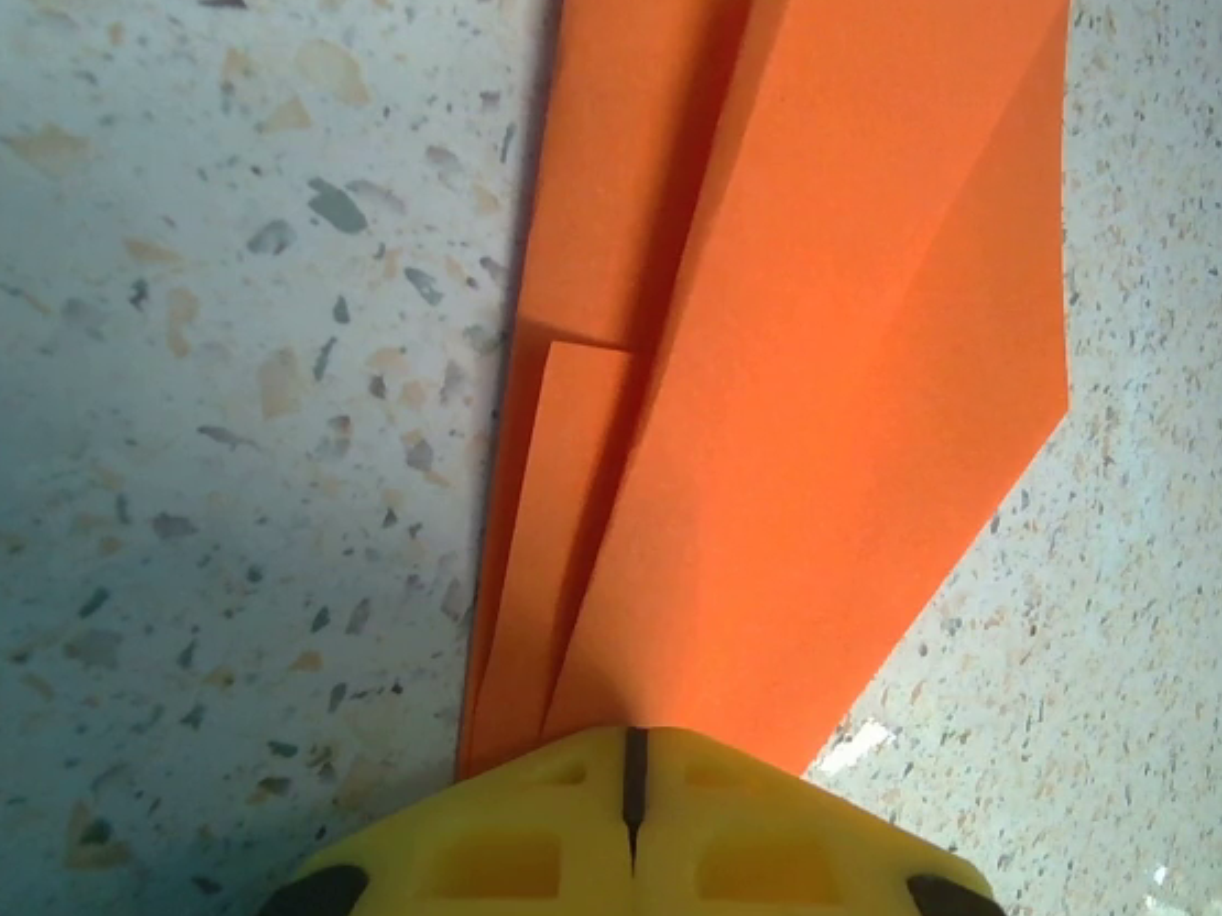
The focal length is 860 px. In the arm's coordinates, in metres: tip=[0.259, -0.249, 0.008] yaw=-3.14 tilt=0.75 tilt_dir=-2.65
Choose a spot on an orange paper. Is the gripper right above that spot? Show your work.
Orange paper: pixel (844, 375)
Where the gripper would land: (618, 765)
Gap right in the picture ≈ 0.024 m
Gap up in the picture ≈ 0.043 m
Picture right, in the arm's axes = (cos(yaw), sin(yaw)) = (cos(-3.14), sin(-3.14)) = (-1.000, -0.002)
Picture up, in the arm's axes = (-sin(yaw), cos(yaw)) = (0.002, -1.000)
Move = gap right × picture right + gap up × picture up = 0.024 × (-1.000, -0.002) + 0.043 × (0.002, -1.000) = (-0.024, -0.043) m
Target = tip + move = (0.259, -0.249) + (-0.024, -0.043) = (0.235, -0.292) m
Length of the move = √((-0.024)² + (-0.043)²) = 0.049 m
Lined up (within 0.02 m)? 0.049 ≥ 0.02, so no
